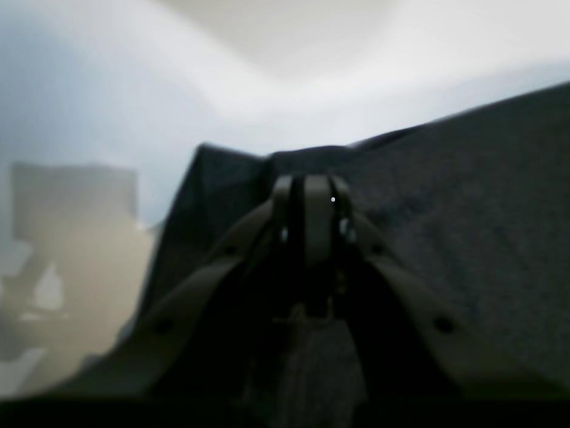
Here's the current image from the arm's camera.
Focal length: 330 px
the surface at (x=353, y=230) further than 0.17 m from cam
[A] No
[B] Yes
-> A
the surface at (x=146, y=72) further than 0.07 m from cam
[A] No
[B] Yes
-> B
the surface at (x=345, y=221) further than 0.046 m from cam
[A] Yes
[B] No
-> A
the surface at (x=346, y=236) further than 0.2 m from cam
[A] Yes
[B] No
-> B
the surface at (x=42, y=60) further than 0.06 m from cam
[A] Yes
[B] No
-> A
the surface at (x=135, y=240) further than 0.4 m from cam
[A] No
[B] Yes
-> A
